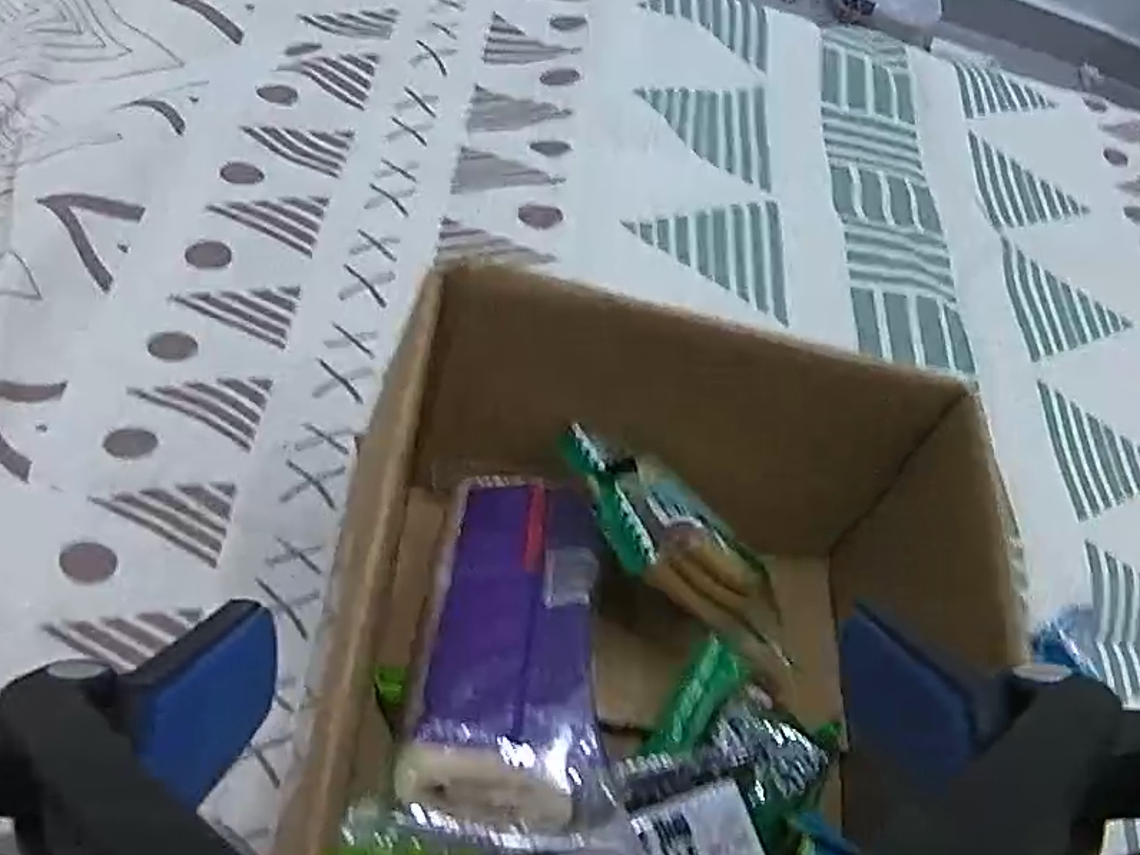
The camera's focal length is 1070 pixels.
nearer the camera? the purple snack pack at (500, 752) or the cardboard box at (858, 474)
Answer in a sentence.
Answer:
Measured from the camera, the closer of the purple snack pack at (500, 752) and the cardboard box at (858, 474) is the purple snack pack.
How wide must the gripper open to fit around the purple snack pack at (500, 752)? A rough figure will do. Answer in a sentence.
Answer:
The physical width of the purple snack pack at (500, 752) comes out to 0.04 meters.
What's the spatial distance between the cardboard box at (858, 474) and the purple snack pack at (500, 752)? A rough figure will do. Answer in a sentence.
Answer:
Measured point to point, the cardboard box at (858, 474) and the purple snack pack at (500, 752) are 0.15 meters apart.
